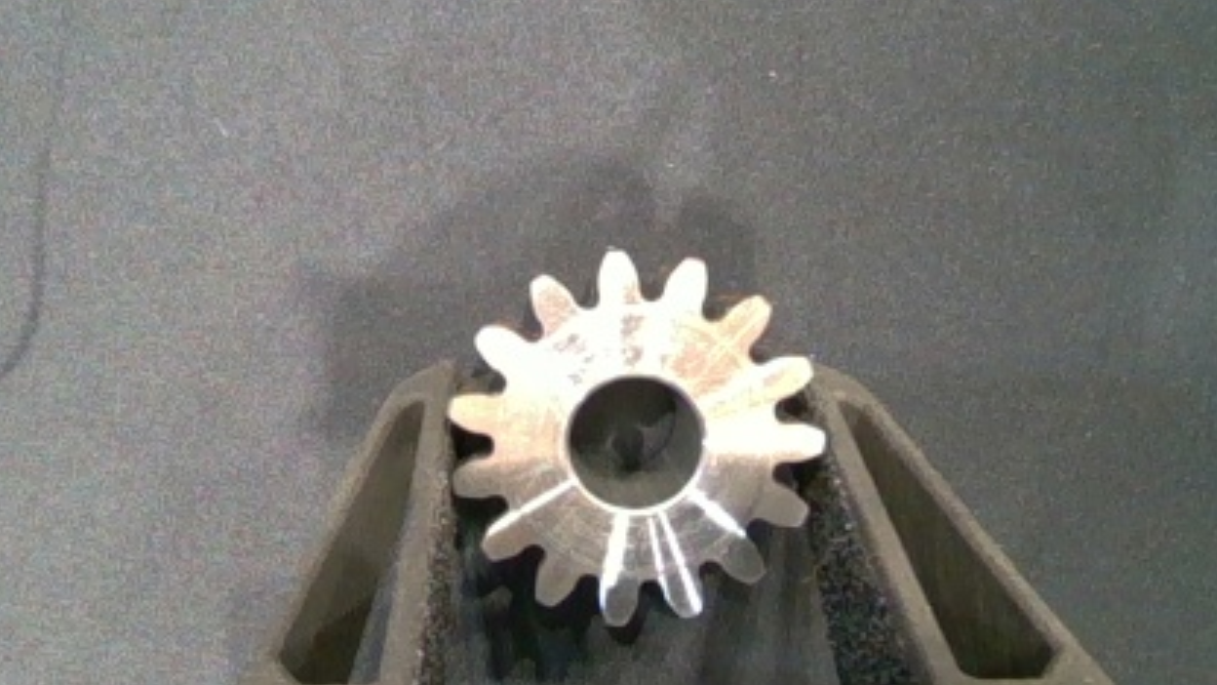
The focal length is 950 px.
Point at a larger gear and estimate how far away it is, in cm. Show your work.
Location: (601, 390)
Opposite edges: (613, 252), (654, 581)
Size in pixels = √((654 - 613)² + (581 - 252)²) = 332 px
Real size ≈ 3.6 cm
Depth = focal length · real size / size in pixels = 950 · 3.6 / 332 = 10.3 cm
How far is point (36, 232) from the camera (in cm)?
12.7
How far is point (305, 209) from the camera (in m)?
0.126
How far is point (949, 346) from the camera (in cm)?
12.8
